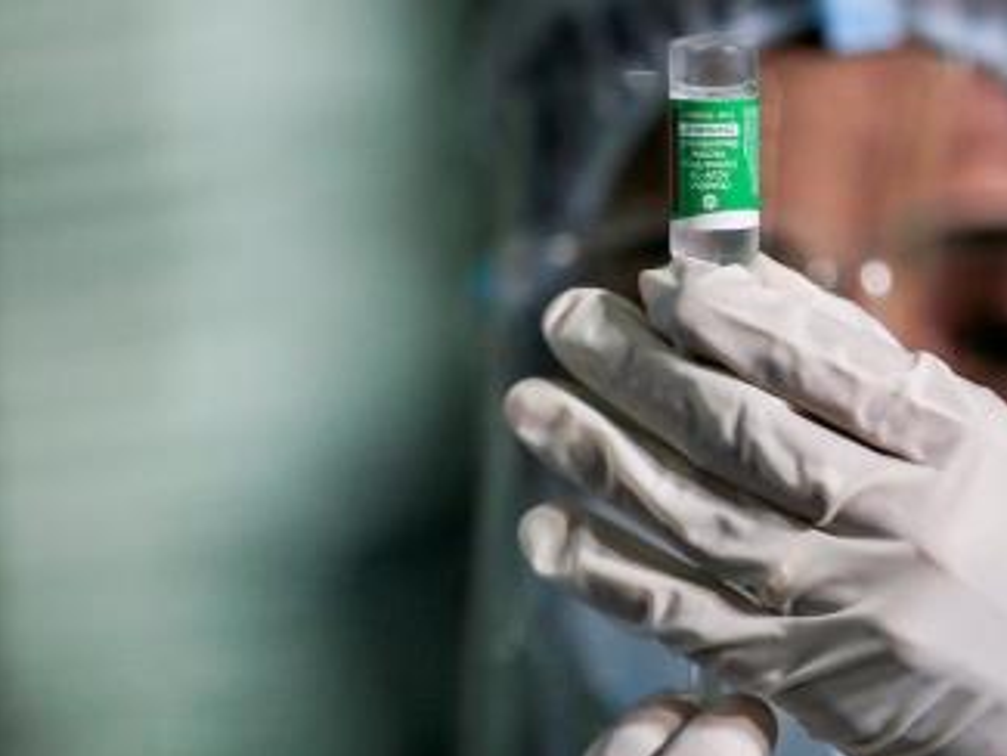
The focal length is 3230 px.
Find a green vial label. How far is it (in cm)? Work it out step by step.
Location: (717, 162)
Opposite edges: (711, 100), (720, 227)
Size in pixels = √((720 − 711)² + (227 − 100)²) = 127 px
Real size ≈ 2.7 cm
Distance = focal length × real size ÷ size in pixels = 3230 × 2.7 ÷ 127 = 68.7 cm
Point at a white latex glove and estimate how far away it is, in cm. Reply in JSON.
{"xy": [912, 611], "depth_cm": 68.2}
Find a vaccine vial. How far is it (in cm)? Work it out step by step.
Location: (714, 150)
Opposite edges: (711, 35), (717, 261)
Size in pixels = √((717 − 711)² + (261 − 35)²) = 226 px
Real size ≈ 4.8 cm
Distance = focal length × real size ÷ size in pixels = 3230 × 4.8 ÷ 226 = 68.6 cm
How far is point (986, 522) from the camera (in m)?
0.688
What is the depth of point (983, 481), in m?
0.690
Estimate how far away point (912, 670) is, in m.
0.682
